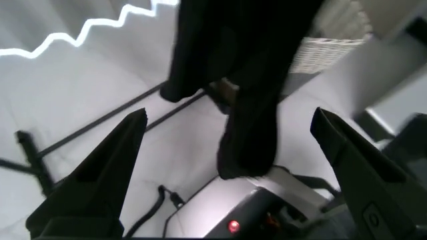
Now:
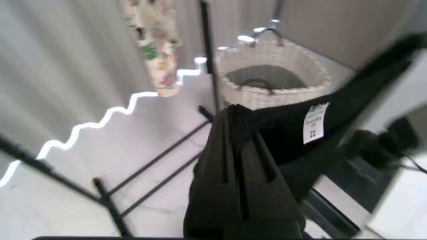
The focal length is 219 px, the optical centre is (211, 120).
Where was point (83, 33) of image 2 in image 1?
out of view
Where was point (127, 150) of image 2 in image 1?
[71, 96]
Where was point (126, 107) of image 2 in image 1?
[75, 37]
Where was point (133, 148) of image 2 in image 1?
[80, 95]
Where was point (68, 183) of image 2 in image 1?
out of view
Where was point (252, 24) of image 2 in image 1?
out of view
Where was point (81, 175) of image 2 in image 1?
[0, 125]
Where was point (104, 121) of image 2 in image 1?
[40, 50]
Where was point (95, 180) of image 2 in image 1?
[19, 134]
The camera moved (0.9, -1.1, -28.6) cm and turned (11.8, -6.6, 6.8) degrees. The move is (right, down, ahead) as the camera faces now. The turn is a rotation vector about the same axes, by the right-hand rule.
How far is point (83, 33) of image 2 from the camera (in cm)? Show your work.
Same point in image 1: out of view, so can't triangulate
Depth ≈ 106.3 cm
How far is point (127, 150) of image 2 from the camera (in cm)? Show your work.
Same point in image 1: (71, 96)
Lens distortion: small
Without the rotation = (71, 96) rotated by (-11.8, 6.6, -6.8) degrees = (104, 156)
Parallax in x = 104 − 127 = -23 px
Pixels from centre = 104 − 211 = -107 px
Depth = (focal length × move right − pixels from centre × move ahead) ÷ parallax = (219 × 0.9 − (-107) × (-28.6)) ÷ (-23) = (197.1 − 3060.2) ÷ (-23) = -2863.1 ÷ (-23) = 124.5 cm
